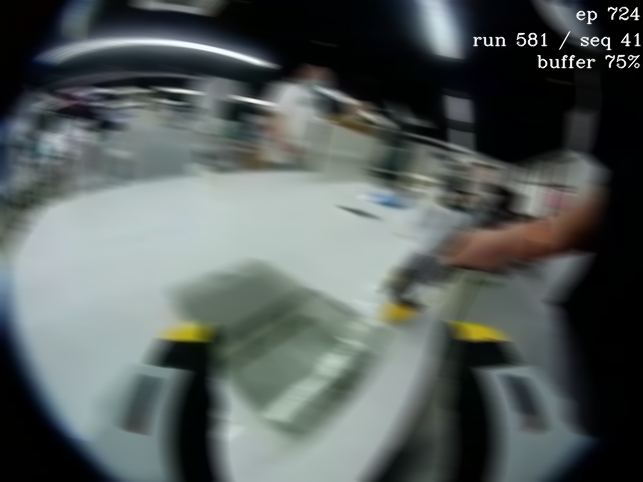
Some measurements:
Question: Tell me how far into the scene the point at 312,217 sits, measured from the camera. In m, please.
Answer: 0.68 m.

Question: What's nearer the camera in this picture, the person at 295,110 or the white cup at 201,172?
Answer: The white cup.

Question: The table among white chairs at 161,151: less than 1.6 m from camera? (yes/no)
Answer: Yes.

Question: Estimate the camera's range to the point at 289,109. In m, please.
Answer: 1.41 m.

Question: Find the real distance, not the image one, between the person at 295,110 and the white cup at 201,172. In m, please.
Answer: 0.99 m.

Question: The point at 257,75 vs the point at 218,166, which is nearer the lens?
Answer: The point at 218,166.

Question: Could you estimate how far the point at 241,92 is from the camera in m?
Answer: 4.21 m.

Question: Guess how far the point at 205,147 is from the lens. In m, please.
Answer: 2.28 m.

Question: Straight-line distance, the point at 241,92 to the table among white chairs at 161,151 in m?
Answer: 4.77 m.

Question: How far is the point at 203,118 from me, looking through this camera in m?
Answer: 3.76 m.

